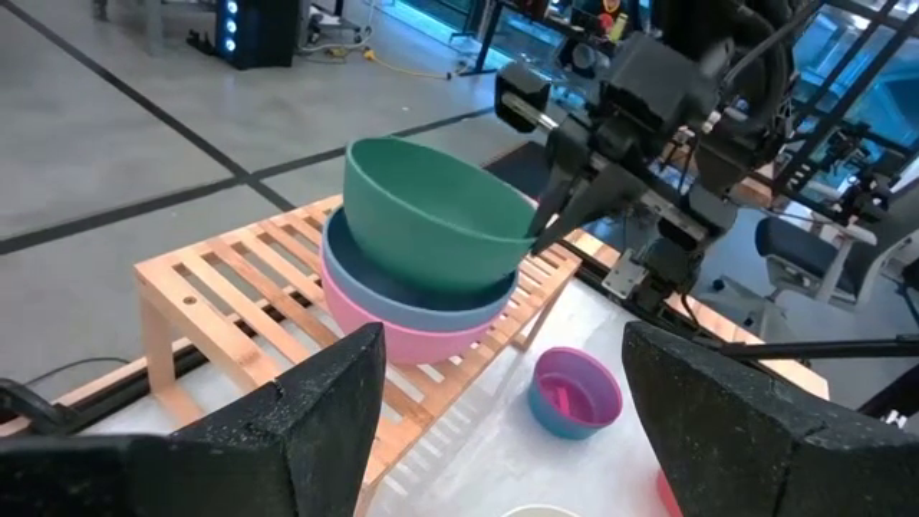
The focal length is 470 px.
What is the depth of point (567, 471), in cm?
55.8
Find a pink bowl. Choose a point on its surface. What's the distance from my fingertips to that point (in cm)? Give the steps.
Where the fingertips would meet: at (507, 345), depth ≈ 11.0 cm
Pink bowl: at (417, 333), depth ≈ 31.9 cm
Ahead = object depth - fingertip depth = 31.9 - 11.0 = 20.9 cm
Right of the fingertips ≈ -4.2 cm
Down from the fingertips ≈ 2.9 cm
Distance = √(ahead² + right² + down²) = √(20.9² + (-4.2)² + 2.9²) = 21.5 cm
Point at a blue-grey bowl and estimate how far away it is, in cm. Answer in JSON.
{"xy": [412, 293], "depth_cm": 32.0}
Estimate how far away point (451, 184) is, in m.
0.395
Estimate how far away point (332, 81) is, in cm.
365.6
